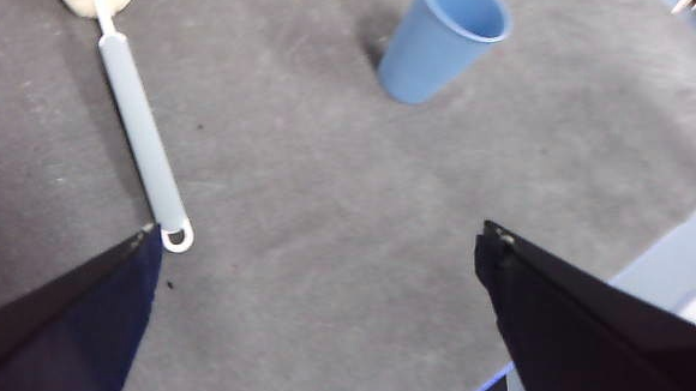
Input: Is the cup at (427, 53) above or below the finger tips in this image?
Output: The cup at (427, 53) appears above the finger tips in the image.
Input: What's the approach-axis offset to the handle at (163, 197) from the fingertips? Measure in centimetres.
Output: I'd say 19.9 cm.
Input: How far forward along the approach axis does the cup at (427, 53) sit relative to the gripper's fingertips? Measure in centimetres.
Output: Around 33.8 cm to go.
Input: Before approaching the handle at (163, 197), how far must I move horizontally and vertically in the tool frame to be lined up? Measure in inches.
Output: In gripper coordinates, pointing the fingers straight at the handle at (163, 197) calls for a shift of 4.0 in left and 3.6 in down.
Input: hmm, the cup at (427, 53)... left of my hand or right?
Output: I'm going with right.
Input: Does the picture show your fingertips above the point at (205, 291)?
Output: Yes.
